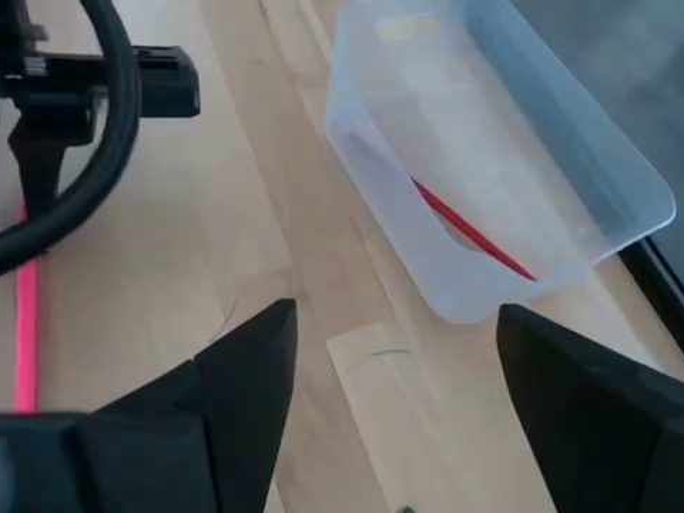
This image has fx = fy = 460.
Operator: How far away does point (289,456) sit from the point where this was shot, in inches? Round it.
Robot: 9
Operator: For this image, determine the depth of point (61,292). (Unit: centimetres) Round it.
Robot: 23
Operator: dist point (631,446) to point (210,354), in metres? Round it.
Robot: 0.07
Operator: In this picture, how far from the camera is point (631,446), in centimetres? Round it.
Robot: 6
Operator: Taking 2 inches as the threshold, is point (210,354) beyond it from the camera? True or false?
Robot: True
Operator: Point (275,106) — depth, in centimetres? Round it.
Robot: 32
